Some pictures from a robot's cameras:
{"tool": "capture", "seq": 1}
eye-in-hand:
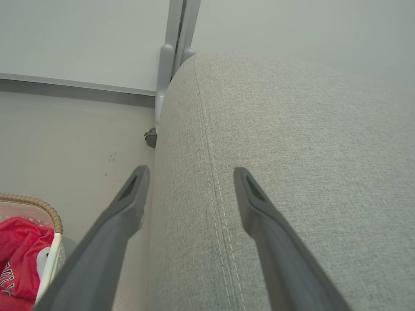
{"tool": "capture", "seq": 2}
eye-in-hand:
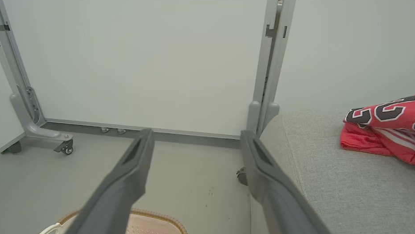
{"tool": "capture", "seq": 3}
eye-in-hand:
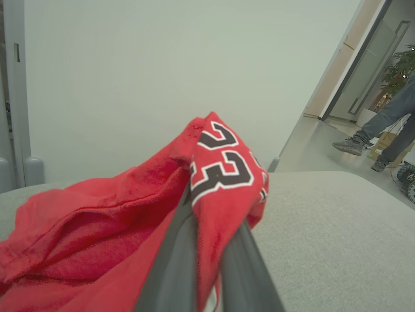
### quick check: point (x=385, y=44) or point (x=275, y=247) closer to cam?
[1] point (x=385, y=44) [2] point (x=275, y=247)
2

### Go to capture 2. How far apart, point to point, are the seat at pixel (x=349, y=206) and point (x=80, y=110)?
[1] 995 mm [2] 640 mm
1

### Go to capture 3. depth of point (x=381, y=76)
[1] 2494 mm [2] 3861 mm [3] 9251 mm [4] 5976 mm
2

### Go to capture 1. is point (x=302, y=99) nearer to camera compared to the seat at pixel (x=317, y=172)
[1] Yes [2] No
2

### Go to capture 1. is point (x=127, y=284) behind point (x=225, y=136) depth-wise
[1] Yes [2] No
1

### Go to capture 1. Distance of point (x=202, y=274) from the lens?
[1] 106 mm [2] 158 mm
2

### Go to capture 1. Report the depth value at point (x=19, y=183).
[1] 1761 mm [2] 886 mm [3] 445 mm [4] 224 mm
3

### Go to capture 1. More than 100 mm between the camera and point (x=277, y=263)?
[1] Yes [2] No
2

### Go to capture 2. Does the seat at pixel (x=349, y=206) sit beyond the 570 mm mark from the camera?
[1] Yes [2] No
2

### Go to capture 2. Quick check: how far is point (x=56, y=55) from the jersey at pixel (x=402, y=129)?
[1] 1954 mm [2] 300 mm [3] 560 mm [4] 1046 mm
4

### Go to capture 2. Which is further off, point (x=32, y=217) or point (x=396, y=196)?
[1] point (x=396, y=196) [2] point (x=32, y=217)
2

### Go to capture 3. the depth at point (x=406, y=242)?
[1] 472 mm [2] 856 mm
1

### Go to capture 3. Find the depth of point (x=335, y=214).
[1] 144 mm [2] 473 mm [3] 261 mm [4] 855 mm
2

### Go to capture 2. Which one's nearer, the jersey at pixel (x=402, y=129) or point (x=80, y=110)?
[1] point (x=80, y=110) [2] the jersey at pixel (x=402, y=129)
2

